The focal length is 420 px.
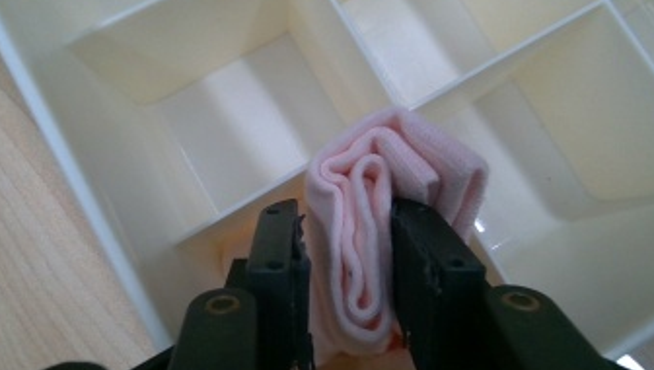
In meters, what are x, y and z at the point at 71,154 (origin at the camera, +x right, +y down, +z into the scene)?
(-0.044, -0.005, 0.070)

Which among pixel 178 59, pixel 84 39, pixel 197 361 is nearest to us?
pixel 197 361

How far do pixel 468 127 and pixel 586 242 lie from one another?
55 millimetres

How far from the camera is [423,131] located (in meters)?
0.09

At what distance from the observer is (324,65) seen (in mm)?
142

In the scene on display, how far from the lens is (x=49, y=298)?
0.454 feet

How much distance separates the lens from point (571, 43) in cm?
13.0

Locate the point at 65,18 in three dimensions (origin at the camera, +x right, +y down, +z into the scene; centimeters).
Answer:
(-7.7, -4.9, 12.2)

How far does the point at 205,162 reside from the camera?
14.7 cm

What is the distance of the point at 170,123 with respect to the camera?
14.9cm

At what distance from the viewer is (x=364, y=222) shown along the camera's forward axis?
0.258 ft

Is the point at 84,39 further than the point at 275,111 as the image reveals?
No

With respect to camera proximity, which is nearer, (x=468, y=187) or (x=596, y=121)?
(x=468, y=187)

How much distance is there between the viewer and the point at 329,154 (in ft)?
0.31

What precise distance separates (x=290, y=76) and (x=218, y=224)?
0.232 feet

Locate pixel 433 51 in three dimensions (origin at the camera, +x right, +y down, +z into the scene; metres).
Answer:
(0.039, -0.049, 0.161)

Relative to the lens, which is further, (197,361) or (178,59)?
(178,59)

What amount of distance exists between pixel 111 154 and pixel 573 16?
0.12 m

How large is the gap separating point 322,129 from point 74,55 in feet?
0.26

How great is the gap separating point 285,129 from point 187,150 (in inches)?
1.38

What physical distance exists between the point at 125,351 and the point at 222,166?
0.233 feet

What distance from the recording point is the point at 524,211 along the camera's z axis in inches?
6.01

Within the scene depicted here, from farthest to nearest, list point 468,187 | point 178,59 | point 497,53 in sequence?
point 497,53
point 178,59
point 468,187
